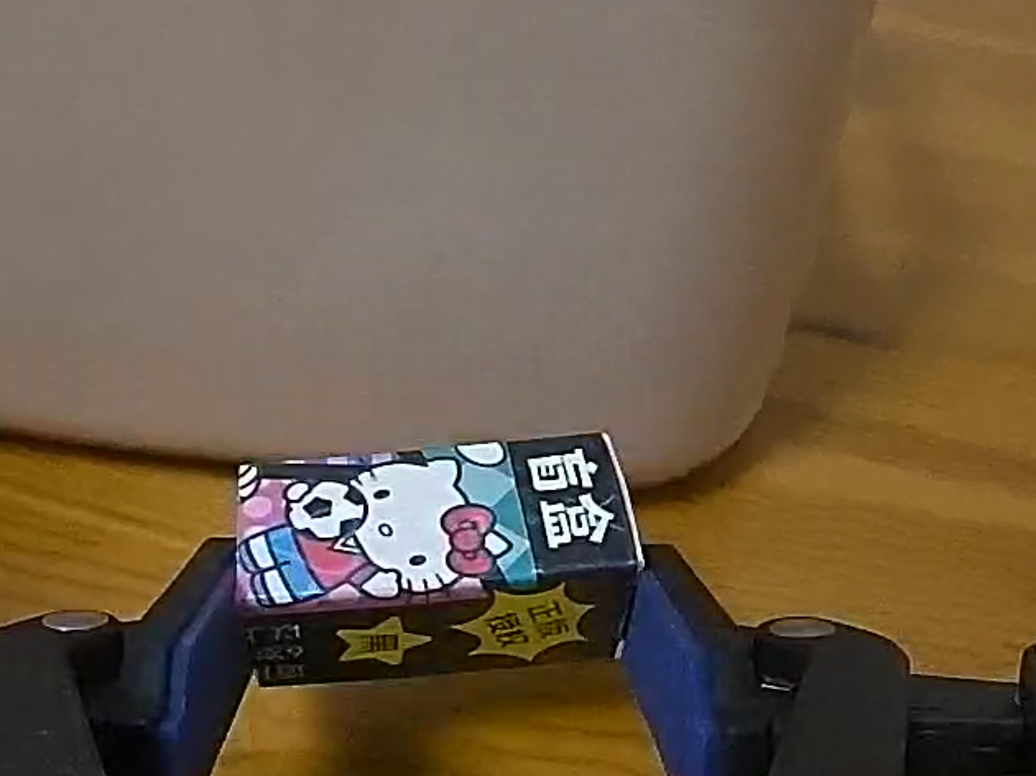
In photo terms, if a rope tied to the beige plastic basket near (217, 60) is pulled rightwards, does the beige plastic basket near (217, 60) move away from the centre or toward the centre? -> toward the centre
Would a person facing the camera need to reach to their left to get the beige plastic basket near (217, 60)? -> no
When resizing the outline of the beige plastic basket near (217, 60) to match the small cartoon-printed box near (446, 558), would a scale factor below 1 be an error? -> no
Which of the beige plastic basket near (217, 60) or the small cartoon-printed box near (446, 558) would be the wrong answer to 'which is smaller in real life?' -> the beige plastic basket
